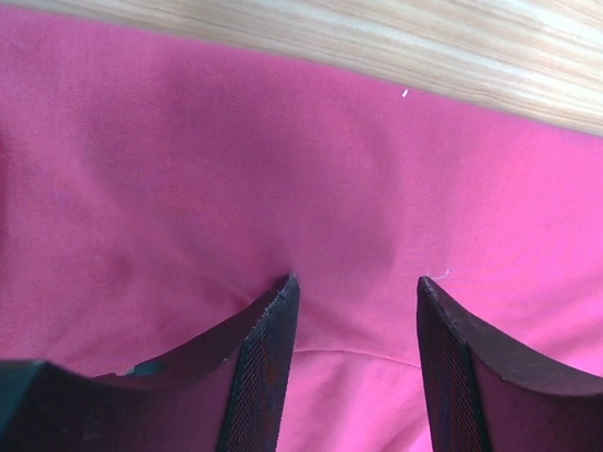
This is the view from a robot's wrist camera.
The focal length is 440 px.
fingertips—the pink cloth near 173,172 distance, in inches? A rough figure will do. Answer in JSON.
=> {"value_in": 3}
